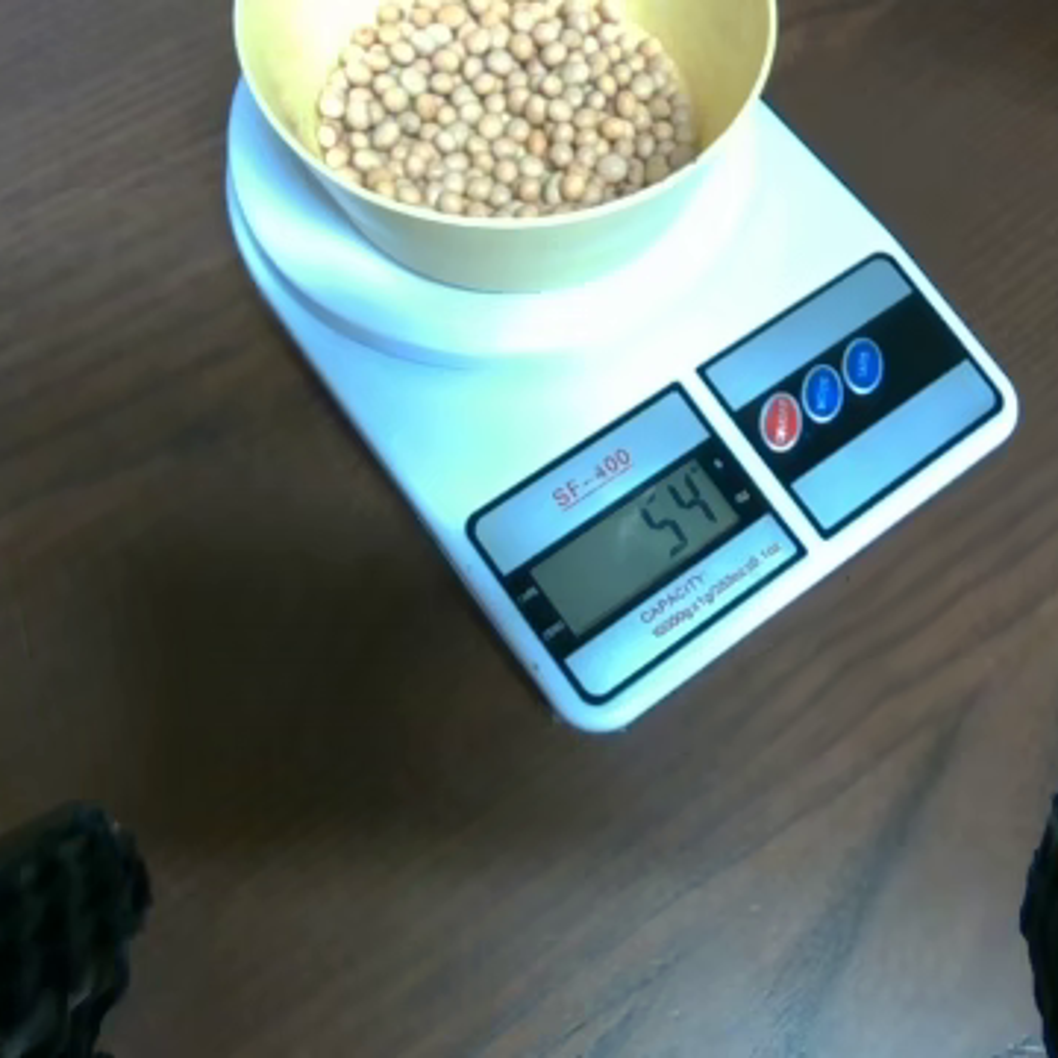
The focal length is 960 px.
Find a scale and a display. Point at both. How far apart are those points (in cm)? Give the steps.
Scale: pixel (659, 436), depth ≈ 24.4 cm
Display: pixel (653, 533), depth ≈ 23.8 cm
Difference across the image ≈ 2.5 cm
Depth difference = 24.4 − 23.8 = 0.6 cm
Distance = √(difference across the image² + depth difference²) = √(2.5² + 0.6²) = 2.6 cm
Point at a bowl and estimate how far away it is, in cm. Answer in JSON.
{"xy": [504, 254], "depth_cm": 21.3}
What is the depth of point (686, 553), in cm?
23.7
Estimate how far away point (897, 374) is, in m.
0.256
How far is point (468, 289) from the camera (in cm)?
23.5
